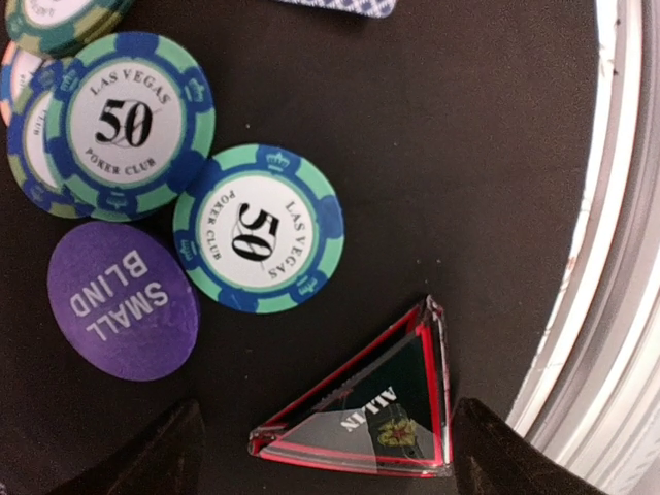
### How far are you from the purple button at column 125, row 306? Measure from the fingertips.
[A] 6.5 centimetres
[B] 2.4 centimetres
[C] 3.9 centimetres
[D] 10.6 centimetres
A

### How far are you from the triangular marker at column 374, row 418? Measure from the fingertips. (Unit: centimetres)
1.4 centimetres.

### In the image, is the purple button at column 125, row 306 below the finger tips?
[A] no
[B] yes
A

